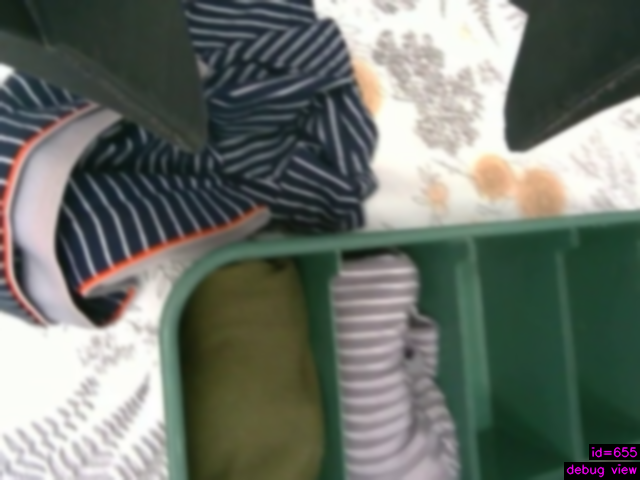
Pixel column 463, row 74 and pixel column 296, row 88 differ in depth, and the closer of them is pixel column 296, row 88.
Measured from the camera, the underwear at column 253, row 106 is 22 centimeters away.
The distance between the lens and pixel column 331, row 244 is 19 centimeters.
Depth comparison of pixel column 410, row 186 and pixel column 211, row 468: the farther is pixel column 410, row 186.
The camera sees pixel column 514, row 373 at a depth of 28 centimeters.
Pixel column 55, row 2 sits 7 centimeters from the camera.
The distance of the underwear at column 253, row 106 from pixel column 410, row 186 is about 11 centimeters.
